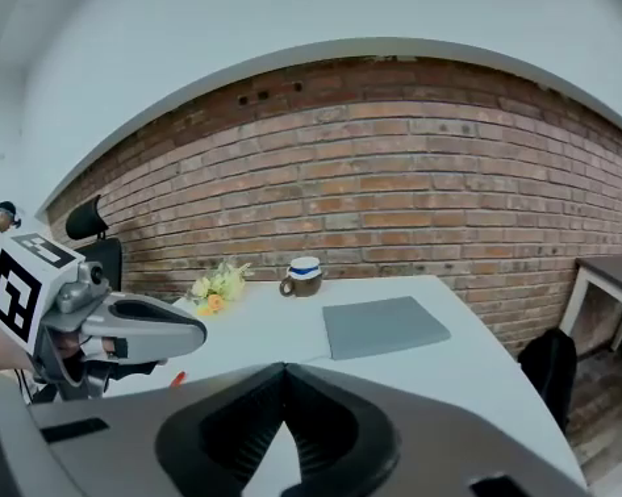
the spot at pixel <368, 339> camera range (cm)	33.3
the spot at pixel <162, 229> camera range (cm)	78.2
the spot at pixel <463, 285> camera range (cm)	66.2
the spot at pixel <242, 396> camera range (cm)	6.4
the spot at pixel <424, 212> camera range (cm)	62.6
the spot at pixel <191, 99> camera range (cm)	56.6
